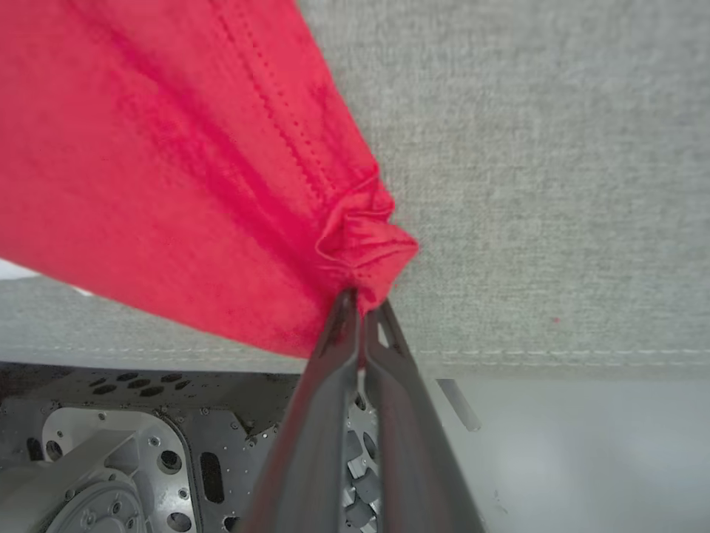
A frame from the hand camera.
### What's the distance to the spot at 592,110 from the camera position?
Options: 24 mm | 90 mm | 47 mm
90 mm

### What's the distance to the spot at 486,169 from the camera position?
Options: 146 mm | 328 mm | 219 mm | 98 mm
98 mm

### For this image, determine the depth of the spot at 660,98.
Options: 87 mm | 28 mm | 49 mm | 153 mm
87 mm

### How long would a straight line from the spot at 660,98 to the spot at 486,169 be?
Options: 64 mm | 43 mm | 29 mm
43 mm

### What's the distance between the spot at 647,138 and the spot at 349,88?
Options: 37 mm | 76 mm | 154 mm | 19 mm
76 mm

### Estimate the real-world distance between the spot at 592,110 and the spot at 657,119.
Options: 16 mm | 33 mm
16 mm

